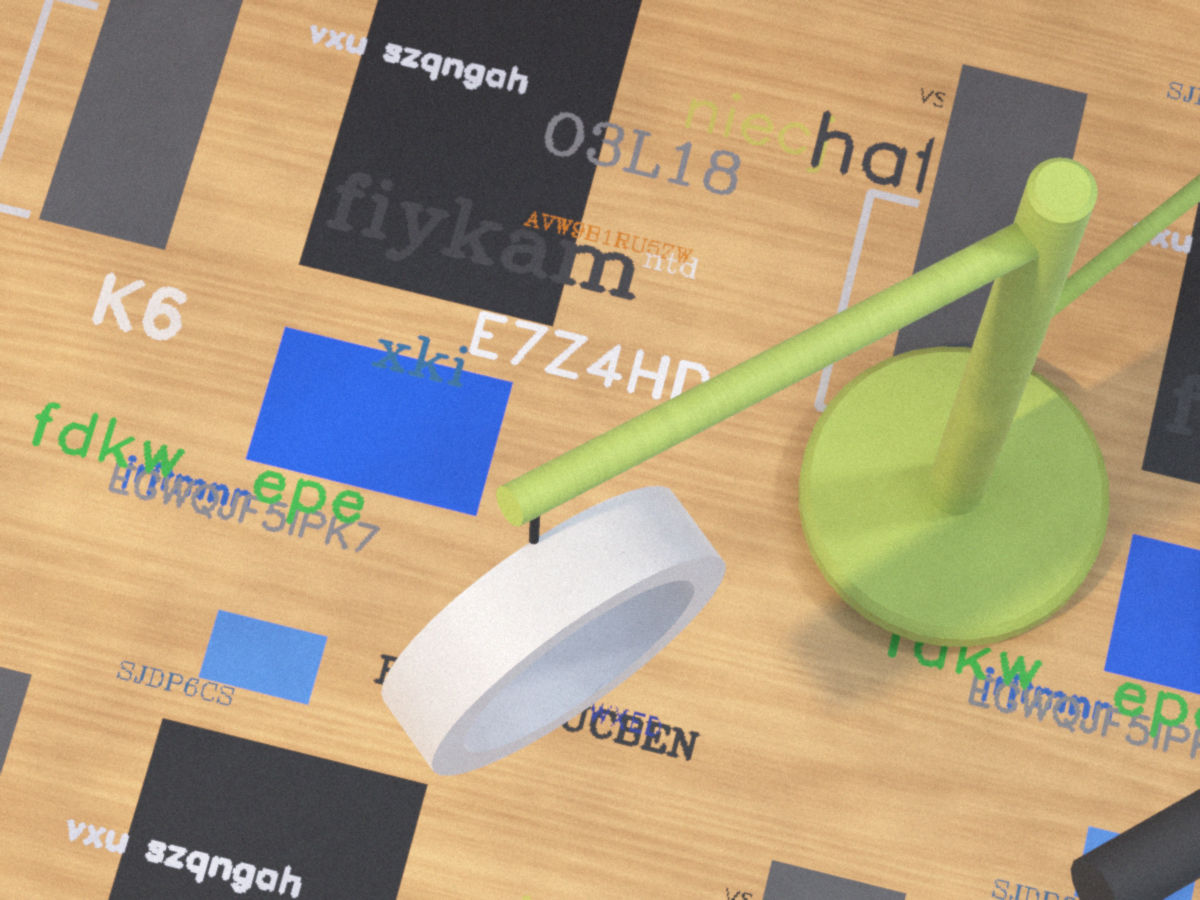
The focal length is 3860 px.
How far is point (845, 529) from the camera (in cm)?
124.5
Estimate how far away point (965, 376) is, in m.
1.152
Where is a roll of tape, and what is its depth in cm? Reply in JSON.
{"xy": [541, 616], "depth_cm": 99.7}
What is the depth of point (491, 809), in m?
1.224
